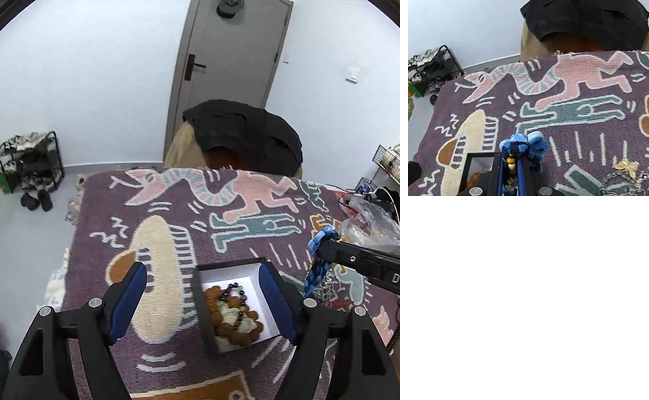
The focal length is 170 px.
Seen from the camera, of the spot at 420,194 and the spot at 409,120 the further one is the spot at 409,120.
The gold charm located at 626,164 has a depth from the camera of 0.22 meters.
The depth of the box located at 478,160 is 0.25 meters.
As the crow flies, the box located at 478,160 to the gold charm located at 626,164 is 0.25 meters.
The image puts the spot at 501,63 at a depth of 1.85 meters.
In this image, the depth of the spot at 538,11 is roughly 0.53 meters.
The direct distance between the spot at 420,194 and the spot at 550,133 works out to 0.30 meters.
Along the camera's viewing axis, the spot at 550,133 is 0.30 meters out.
